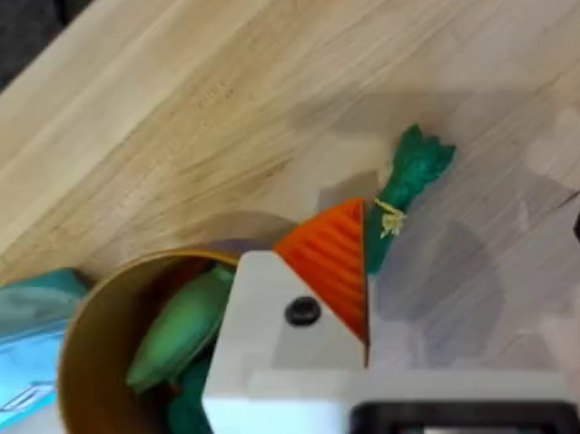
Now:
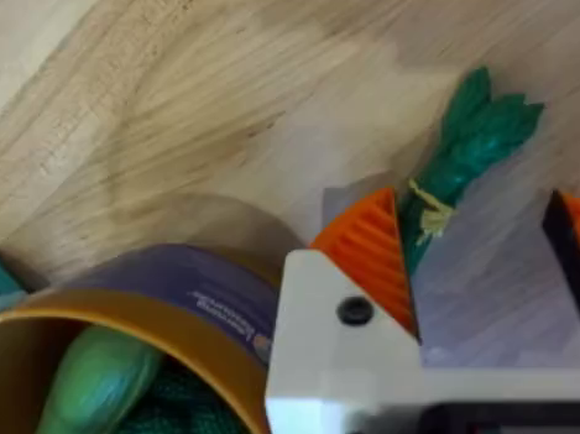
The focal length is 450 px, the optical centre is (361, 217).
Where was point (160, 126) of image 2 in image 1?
[205, 173]
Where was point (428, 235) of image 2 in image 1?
[388, 231]
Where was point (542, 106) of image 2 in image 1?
[454, 147]
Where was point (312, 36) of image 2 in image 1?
[309, 111]
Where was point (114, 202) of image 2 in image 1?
[169, 227]
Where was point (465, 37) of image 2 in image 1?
[405, 108]
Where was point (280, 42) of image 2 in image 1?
[288, 115]
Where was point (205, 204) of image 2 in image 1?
[235, 225]
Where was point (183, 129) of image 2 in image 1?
[222, 173]
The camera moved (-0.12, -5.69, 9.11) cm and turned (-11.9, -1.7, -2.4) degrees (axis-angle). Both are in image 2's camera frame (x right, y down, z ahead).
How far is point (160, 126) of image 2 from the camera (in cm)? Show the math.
Match in image 1: (205, 173)
Lens distortion: small
With the camera's turn undone = (205, 173) rotated by (11.9, 1.7, 2.4) degrees = (217, 70)
Disparity in x = 217 - 160 = 57 px
Pixels from centre = 217 - 361 = -144 px
Depth = (focal length · move right - pixels from centre · move ahead) / disparity = (450 · (-0.12) - (-144) · 9.11) / 57 = (-54 - (-1311.84)) / 57 = 1257.84 / 57 = 22.1 cm
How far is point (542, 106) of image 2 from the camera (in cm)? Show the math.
Match in image 1: (454, 147)
Lens distortion: small
With the camera's turn undone = (454, 147) rotated by (11.9, 1.7, 2.4) degrees = (479, 50)
Disparity in x = 479 - 542 = -63 px
Pixels from centre = 479 - 361 = 118 px
Depth = (focal length · move right - pixels from centre · move ahead) / disparity = (450 · (-0.12) - 118 · 9.11) / (-63) = (-54 - 1074.98) / (-63) = -1128.98 / (-63) = 17.9 cm
